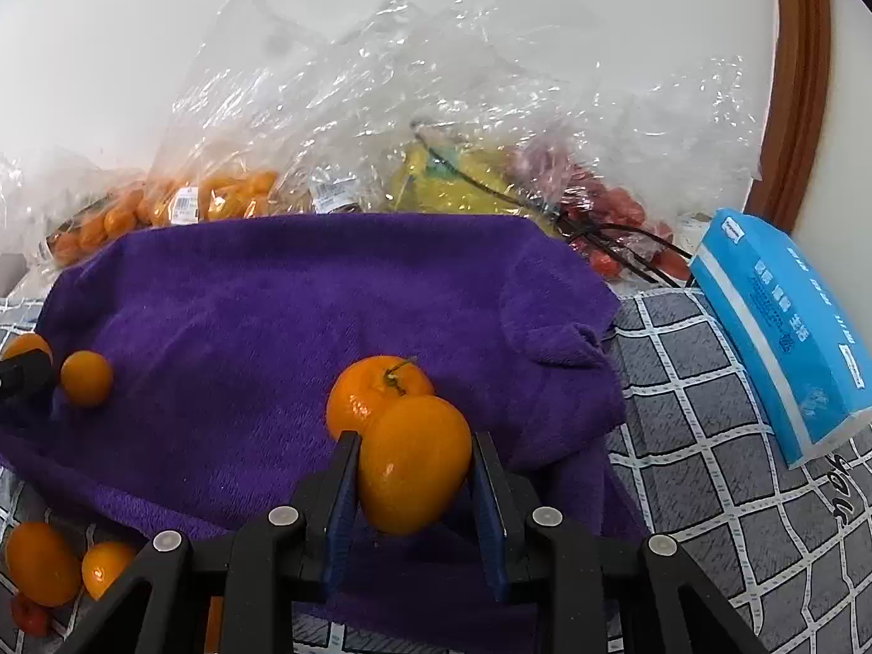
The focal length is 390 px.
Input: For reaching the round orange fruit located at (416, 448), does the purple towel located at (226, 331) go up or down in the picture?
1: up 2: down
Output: 2
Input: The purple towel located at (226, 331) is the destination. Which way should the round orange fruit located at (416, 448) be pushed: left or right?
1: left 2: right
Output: 1
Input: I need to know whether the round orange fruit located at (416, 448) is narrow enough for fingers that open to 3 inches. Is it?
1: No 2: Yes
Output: 2
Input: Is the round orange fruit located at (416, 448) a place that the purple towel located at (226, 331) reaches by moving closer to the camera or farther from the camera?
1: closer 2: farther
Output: 1
